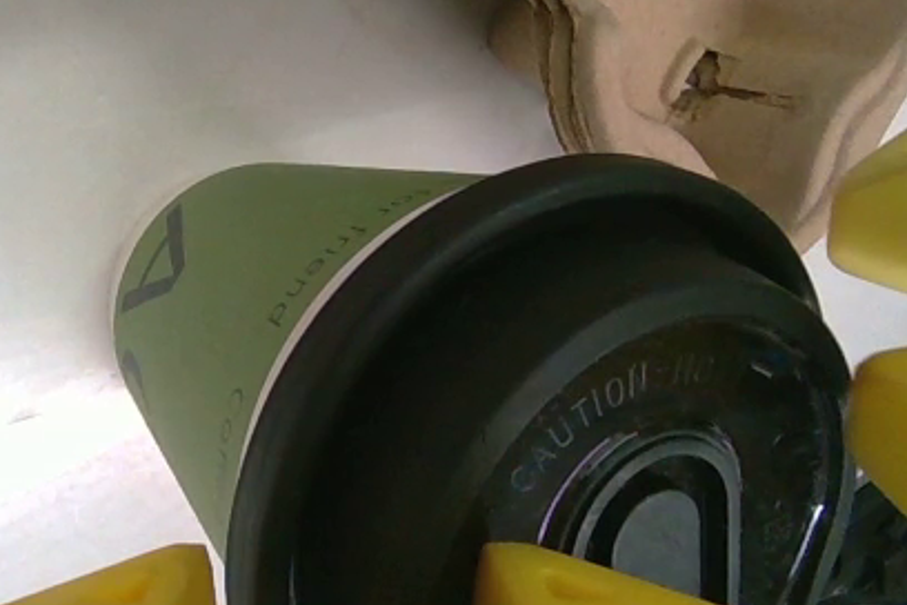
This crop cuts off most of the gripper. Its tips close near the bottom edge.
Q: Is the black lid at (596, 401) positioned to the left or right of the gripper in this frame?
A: right
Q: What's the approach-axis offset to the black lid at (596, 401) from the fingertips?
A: 0.9 cm
